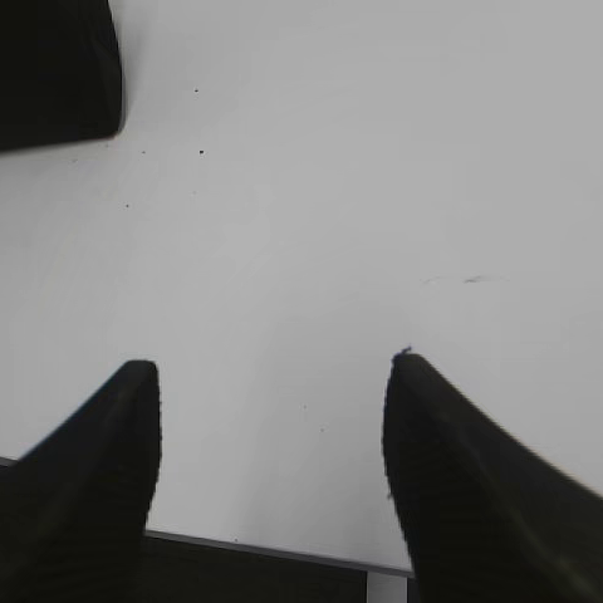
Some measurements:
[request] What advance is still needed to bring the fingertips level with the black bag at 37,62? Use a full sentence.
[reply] Only counting the approach direction, the black bag at 37,62 is forward of the fingertip plane by 27.9 centimeters.
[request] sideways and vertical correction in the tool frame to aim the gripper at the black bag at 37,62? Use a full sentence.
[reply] The sideways and vertical offset from the gripper's axis to the black bag at 37,62 is 13.1 centimeters left and 3.9 centimeters up.
